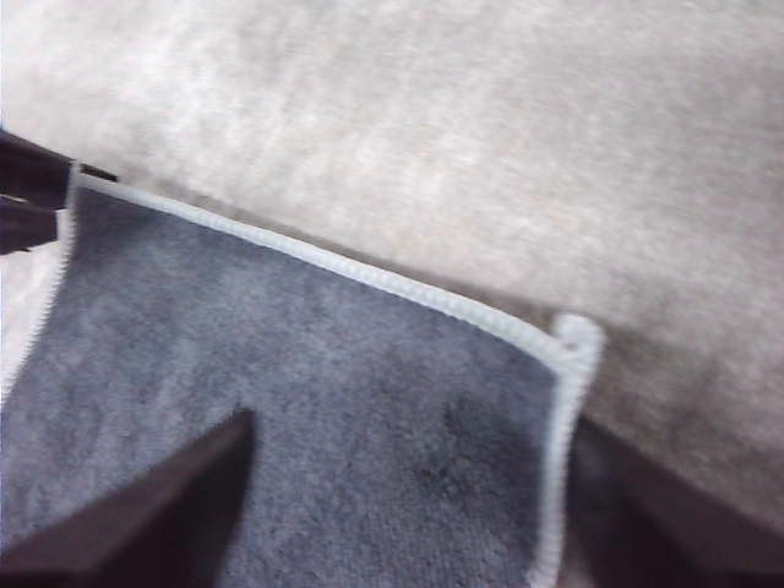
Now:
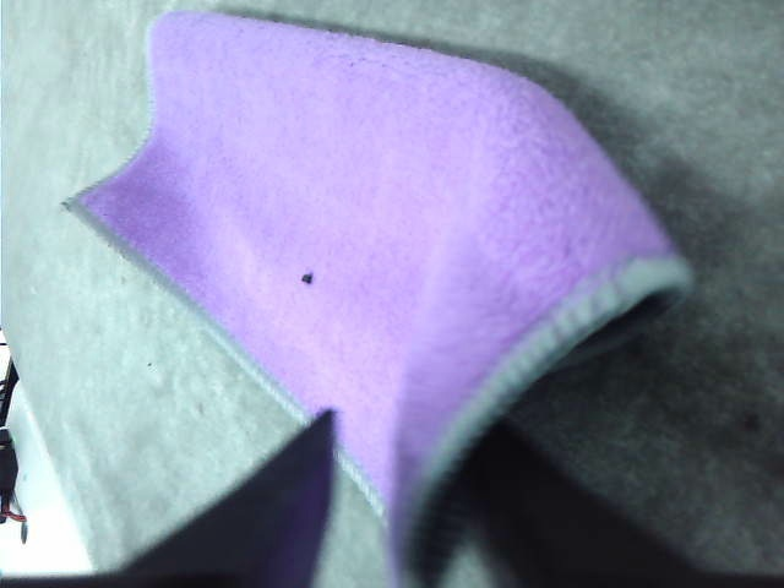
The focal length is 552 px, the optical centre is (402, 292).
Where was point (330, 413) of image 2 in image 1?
on the gripper
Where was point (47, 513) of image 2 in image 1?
out of view
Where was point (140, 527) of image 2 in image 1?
out of view
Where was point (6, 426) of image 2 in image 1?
out of view
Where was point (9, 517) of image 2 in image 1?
out of view
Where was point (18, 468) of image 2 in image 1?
out of view
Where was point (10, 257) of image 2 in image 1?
out of view
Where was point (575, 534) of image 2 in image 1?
on the gripper
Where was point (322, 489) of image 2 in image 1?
on the gripper
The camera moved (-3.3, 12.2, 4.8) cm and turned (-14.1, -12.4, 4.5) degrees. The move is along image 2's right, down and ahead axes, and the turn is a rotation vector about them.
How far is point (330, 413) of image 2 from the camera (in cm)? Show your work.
Match in image 1: it moves with the camera, so can't triangulate
Depth by eye ≈ 12.0 cm
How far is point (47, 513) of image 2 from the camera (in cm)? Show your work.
Match in image 1: out of view, so can't triangulate
Depth by eye ≈ 36.5 cm
